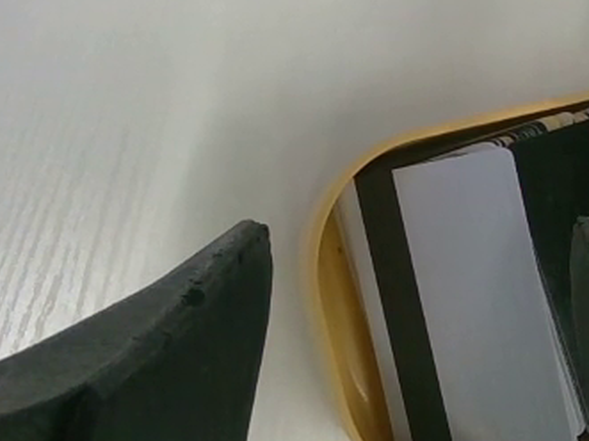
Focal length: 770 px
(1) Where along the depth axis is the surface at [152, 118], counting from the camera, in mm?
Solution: 240
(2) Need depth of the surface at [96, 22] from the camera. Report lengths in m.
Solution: 0.240
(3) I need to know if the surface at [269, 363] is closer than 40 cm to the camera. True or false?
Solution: true
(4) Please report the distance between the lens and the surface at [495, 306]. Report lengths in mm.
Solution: 211
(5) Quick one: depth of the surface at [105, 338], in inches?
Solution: 3.8
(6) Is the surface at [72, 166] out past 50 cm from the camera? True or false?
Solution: false
